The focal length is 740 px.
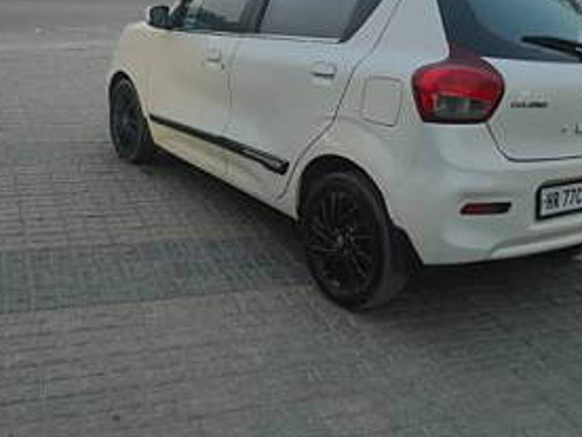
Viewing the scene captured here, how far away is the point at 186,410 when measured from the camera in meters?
2.69

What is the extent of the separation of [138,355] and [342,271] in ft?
3.28

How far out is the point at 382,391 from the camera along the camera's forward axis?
2.89 m

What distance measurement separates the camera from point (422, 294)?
12.1 ft

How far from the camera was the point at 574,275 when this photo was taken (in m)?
4.10

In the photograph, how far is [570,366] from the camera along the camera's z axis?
318 centimetres

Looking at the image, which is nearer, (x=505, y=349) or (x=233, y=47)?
(x=505, y=349)

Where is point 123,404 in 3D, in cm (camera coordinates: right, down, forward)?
(-59, 65, 271)

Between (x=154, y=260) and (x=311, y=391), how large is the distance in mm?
1377

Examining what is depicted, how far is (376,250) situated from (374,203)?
21cm

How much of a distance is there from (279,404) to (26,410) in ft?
2.89

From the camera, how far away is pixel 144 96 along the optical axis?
16.7 feet

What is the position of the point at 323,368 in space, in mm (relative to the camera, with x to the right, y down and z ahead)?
(130, 588, 3014)

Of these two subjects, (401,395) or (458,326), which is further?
(458,326)

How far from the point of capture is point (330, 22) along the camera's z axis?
11.5 ft

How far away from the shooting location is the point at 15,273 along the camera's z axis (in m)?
3.65

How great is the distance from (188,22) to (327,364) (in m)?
2.55

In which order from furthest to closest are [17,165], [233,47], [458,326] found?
[17,165], [233,47], [458,326]

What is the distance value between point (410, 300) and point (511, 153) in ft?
3.13

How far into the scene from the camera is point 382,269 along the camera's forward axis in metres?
3.24

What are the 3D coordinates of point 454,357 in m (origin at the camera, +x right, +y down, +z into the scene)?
(0.68, 0.57, 3.17)

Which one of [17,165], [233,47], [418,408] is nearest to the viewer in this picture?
[418,408]
